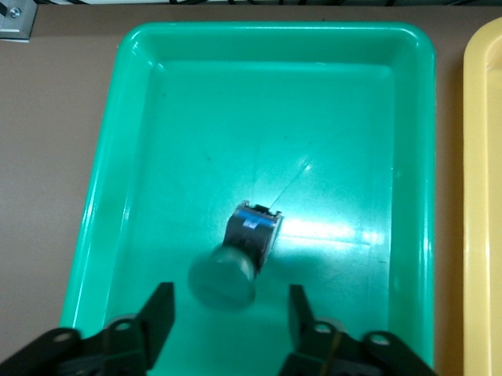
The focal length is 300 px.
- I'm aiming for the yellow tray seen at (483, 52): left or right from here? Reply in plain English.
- Hmm, right.
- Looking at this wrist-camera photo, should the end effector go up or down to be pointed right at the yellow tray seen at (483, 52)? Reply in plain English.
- Head up to aim at the yellow tray seen at (483, 52).
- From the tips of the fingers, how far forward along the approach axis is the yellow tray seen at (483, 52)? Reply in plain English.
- Around 0.062 m forward.
